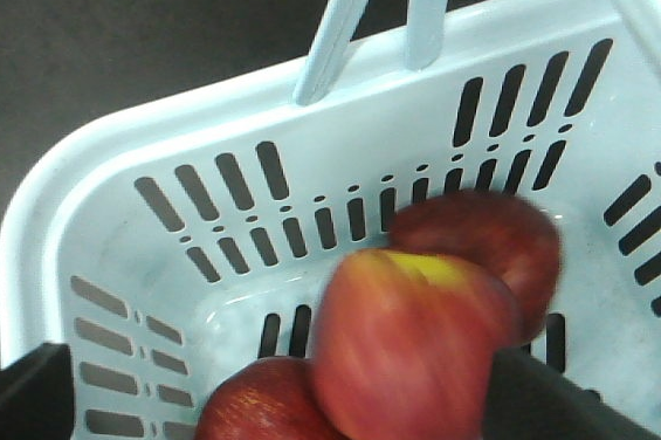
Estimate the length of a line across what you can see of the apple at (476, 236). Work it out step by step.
Real span ≈ 6.6 cm
Edge pixels: (427, 201), (554, 293)
Span in the image = sqrt((554 - 427)^2 + (293 - 201)^2) = 157 px
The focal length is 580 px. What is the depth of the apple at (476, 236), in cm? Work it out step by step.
Depth = focal length * real span / span in the image = 580 * 6.6 / 157 = 24.4 cm
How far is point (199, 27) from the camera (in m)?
0.420
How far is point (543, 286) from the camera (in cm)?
24.3
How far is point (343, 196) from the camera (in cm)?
25.5
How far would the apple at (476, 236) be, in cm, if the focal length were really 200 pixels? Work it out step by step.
Depth = focal length * real span / span in the image = 200 * 6.6 / 157 = 8.4 cm
